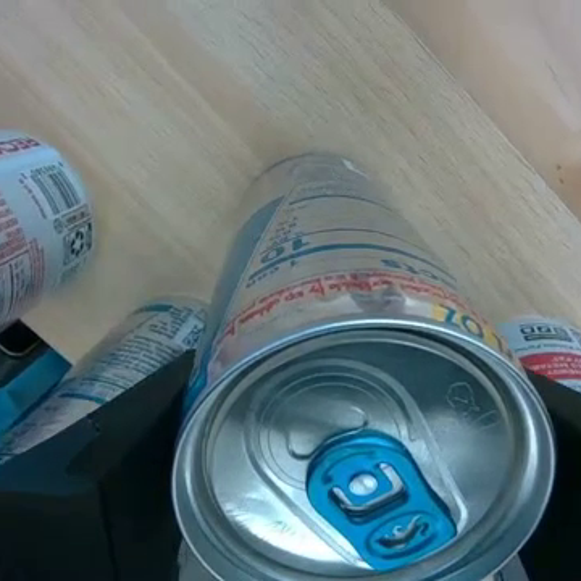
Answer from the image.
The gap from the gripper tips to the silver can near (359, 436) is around 3.9 centimeters.
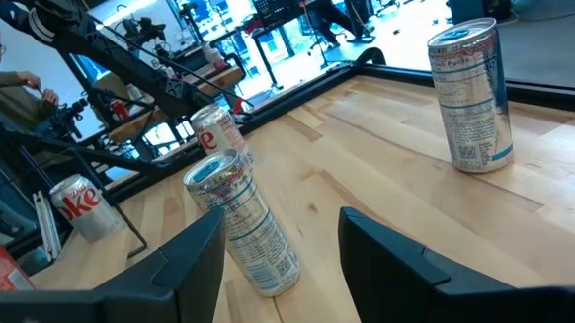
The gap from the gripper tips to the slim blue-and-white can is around 15.4 centimeters.
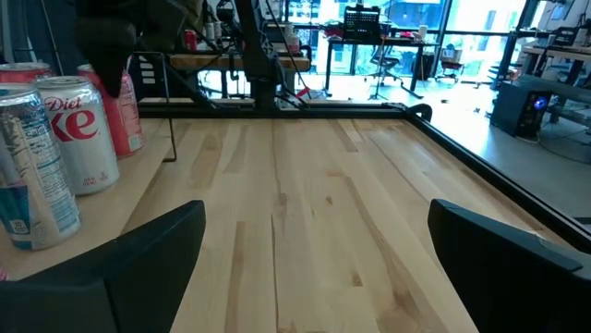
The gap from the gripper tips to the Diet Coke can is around 30.0 centimeters.
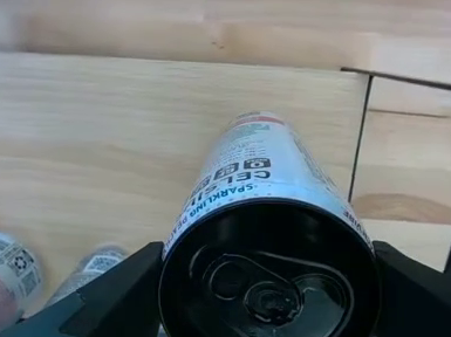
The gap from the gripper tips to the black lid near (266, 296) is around 2.0 centimeters.
